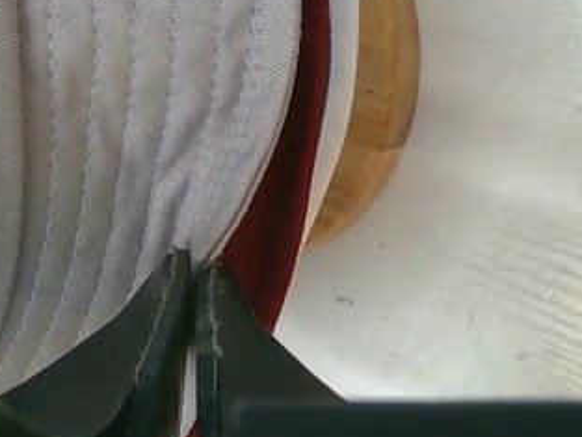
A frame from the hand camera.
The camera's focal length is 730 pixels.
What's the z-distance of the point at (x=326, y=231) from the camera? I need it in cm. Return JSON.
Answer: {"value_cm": 26.3}
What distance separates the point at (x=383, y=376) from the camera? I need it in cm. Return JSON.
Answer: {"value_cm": 27.2}
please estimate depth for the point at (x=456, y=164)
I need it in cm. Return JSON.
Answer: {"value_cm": 24.1}
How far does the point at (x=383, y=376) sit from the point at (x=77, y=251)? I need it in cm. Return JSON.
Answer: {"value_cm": 15.3}
